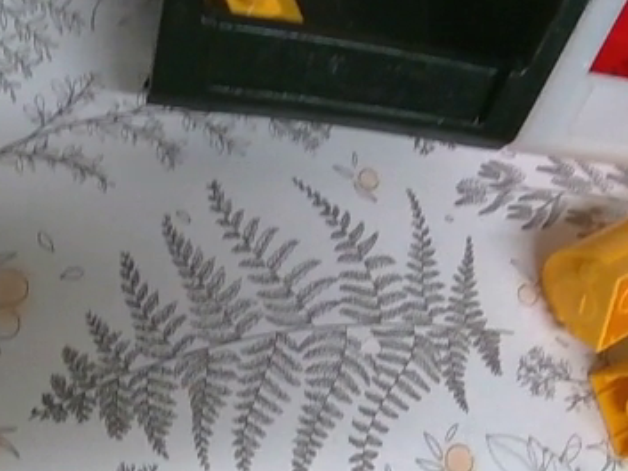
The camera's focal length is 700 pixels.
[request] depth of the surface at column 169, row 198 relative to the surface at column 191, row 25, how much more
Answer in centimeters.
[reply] About 3.5 centimetres.
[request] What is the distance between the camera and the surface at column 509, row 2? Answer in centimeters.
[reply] Close to 22.9 centimetres.
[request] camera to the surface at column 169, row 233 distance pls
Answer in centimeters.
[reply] 21.3 centimetres, roughly.
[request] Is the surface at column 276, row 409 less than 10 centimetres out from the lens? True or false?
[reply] false
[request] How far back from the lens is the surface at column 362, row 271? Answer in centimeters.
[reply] It's roughly 23.7 centimetres from the lens.
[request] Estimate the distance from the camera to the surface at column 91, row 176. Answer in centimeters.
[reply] The camera is 20.7 centimetres from the surface at column 91, row 176.
